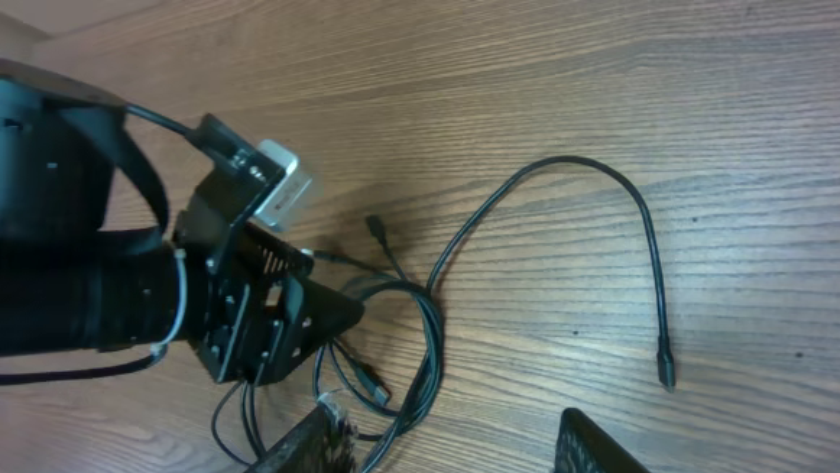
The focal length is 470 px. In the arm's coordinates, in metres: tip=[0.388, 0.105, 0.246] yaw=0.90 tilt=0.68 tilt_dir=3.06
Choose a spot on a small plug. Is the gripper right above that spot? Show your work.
Small plug: pixel (667, 360)
Going straight down, the gripper lands at: (612, 350)
Offset right in the picture ≈ 0.035 m
Offset up in the picture ≈ -0.005 m
Picture right, in the arm's axes = (cos(yaw), sin(yaw)) = (cos(0.90), sin(0.90)) = (0.622, 0.783)
Picture up, in the arm's axes = (-sin(yaw), cos(yaw)) = (-0.783, 0.622)
Move = offset right * picture right + offset up * picture up = 0.035 * (0.622, 0.783) + (-0.005) * (-0.783, 0.622) = (0.026, 0.024) m
New position = tip + move = (0.388, 0.105) + (0.026, 0.024) = (0.414, 0.129) m
Length of the move = sqrt(0.026^2 + 0.024^2) = 0.035 m
Lined up (within 0.02 m)? 0.035 >= 0.02, so no
